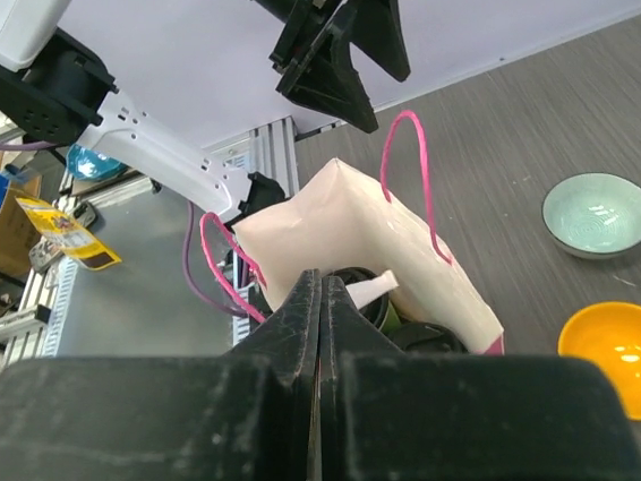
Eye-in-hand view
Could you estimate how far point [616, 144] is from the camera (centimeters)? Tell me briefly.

Point [616, 144] is at a depth of 58.9 centimeters.

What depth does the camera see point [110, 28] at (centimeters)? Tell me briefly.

Point [110, 28] is at a depth of 69.1 centimeters.

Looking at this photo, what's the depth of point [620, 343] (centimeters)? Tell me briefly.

The range from the camera to point [620, 343] is 44.1 centimeters.

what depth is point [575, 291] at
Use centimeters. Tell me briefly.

In camera coordinates, point [575, 291] has a depth of 51.0 centimeters.

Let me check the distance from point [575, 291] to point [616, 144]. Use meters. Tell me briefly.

In the real scene, point [575, 291] and point [616, 144] are separated by 0.232 meters, point to point.

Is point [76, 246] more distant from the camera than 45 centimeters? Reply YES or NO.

YES

